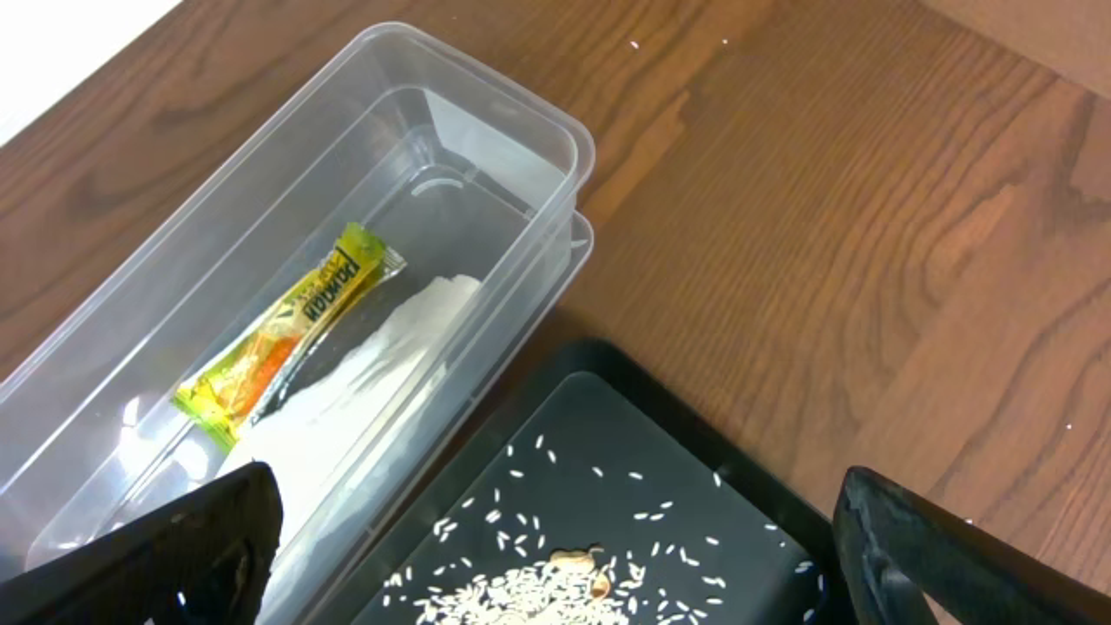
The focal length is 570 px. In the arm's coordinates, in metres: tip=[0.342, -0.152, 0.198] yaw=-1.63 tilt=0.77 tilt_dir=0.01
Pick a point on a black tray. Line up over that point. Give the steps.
Black tray: at (615, 426)
Going straight down, the gripper lands at: (576, 512)
Gap right in the image ≈ 0.020 m
Gap up in the image ≈ 0.043 m
Image right, in the arm's axes = (cos(yaw), sin(yaw)) = (cos(-1.63), sin(-1.63)) = (-0.059, -0.998)
Image up, in the arm's axes = (-sin(yaw), cos(yaw)) = (0.998, -0.059)
Move = gap right * image right + gap up * image up = 0.020 * (-0.059, -0.998) + 0.043 * (0.998, -0.059) = (0.042, -0.022) m
Goal = tip + move = (0.342, -0.152) + (0.042, -0.022) = (0.384, -0.174) m
Distance to move = sqrt(0.042^2 + (-0.022)^2) = 0.047 m
Lined up already (within 0.02 m)? 0.047 >= 0.02, so no
